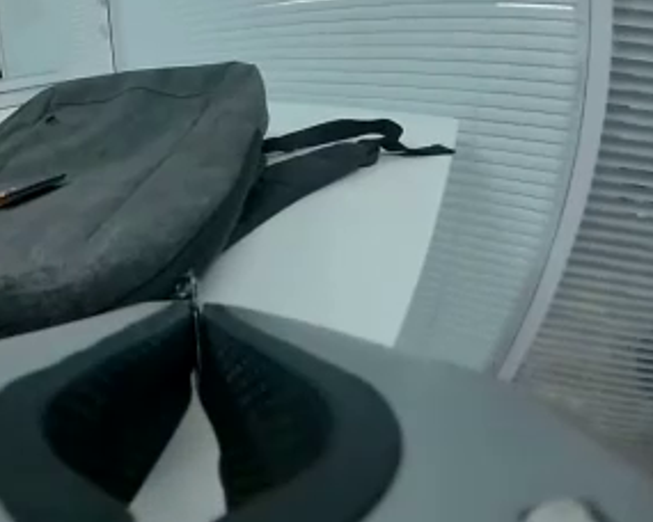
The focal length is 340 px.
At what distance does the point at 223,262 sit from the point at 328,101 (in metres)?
0.497

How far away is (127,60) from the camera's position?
0.723 m

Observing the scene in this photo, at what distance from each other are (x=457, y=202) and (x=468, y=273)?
5.41 inches

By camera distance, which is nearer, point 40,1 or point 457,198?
point 457,198

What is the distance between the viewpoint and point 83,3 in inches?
26.14

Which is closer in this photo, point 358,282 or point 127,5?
point 358,282

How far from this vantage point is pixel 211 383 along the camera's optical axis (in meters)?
0.107

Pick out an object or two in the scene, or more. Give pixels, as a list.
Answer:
- backpack [63, 216]

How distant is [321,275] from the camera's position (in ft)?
0.661

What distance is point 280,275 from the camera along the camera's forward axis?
0.644 ft

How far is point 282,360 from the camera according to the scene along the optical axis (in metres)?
0.084

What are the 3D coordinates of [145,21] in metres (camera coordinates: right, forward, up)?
(-0.428, 0.635, 0.588)

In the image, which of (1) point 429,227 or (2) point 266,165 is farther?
(2) point 266,165

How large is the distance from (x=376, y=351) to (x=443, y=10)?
21.81 inches

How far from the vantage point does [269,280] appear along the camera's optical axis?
192mm

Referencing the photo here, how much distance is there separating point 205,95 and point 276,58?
359 millimetres

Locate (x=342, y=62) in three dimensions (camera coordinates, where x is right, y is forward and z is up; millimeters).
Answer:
(46, 551, 334)

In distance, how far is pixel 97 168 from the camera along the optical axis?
21.5 cm
